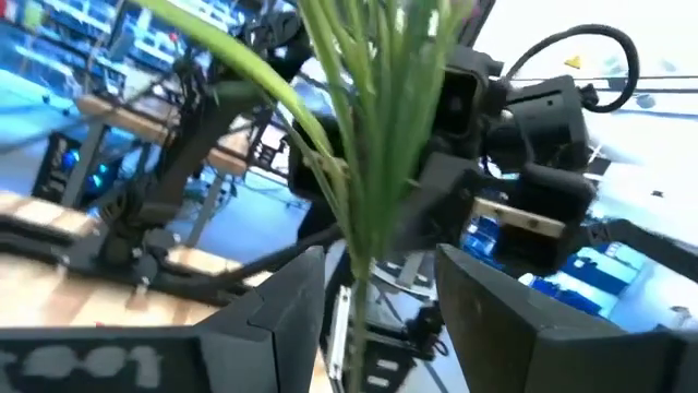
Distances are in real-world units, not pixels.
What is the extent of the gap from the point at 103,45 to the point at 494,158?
417.0 cm

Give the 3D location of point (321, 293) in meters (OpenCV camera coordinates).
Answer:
(-0.008, 0.025, 0.094)

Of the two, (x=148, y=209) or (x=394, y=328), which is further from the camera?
(x=394, y=328)

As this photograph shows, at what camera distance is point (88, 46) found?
10.857 feet

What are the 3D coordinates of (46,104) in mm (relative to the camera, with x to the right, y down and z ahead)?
(-2930, -919, 3357)

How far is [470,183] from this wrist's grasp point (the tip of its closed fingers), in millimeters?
111

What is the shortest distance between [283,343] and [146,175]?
531mm

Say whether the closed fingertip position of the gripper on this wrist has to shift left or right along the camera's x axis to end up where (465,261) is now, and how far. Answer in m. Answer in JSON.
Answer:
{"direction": "right", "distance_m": 0.019}

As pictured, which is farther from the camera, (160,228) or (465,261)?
(160,228)

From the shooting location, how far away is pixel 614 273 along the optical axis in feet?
13.27

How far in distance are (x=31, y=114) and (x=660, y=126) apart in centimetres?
607.4

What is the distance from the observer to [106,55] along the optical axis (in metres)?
3.31

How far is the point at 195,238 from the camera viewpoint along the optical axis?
71.06 inches

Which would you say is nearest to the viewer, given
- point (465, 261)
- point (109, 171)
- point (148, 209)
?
point (465, 261)

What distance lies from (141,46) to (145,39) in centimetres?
7.7

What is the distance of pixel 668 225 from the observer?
374.3 cm

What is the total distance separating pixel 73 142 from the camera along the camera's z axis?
2038 mm

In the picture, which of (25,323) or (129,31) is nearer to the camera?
(25,323)

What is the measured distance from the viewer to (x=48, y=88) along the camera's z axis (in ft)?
10.97

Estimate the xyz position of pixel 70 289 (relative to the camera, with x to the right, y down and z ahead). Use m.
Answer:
(-0.388, 0.124, 0.483)

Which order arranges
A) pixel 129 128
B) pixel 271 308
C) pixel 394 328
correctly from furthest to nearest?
pixel 129 128
pixel 394 328
pixel 271 308

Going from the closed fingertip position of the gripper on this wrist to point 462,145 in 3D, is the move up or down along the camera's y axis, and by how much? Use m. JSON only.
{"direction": "up", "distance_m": 0.054}

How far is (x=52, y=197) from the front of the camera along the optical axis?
198.8 centimetres

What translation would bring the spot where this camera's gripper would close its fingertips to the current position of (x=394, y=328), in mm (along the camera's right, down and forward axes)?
(87, 270, 688)

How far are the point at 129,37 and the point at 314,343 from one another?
4.22 meters

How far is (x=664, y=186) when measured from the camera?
12.256ft

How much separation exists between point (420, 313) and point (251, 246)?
7.182 ft
